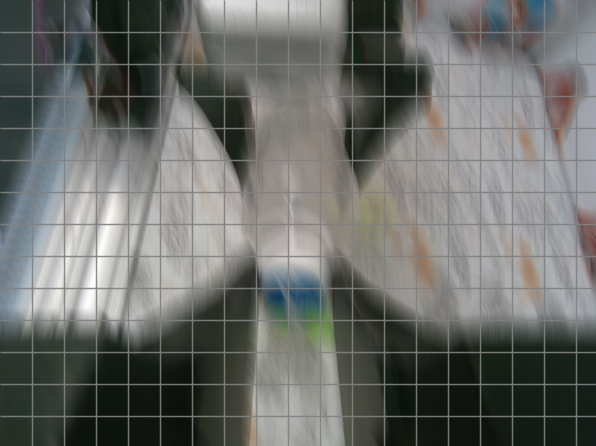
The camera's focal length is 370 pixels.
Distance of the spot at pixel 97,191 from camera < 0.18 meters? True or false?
False.
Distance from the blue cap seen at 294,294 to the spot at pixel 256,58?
I get 0.082 meters.
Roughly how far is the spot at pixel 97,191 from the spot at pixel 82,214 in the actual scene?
Around 0.032 meters, point to point.
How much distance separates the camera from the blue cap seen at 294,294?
The camera is 0.138 meters from the blue cap seen at 294,294.
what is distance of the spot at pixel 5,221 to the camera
Roughly 0.390 meters.
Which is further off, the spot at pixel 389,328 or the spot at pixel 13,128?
It would be the spot at pixel 13,128.
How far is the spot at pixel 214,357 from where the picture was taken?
0.071 meters or so.
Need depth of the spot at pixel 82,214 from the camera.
The spot at pixel 82,214 sits about 0.415 meters away.
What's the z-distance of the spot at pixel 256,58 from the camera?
I'd say 0.108 meters.
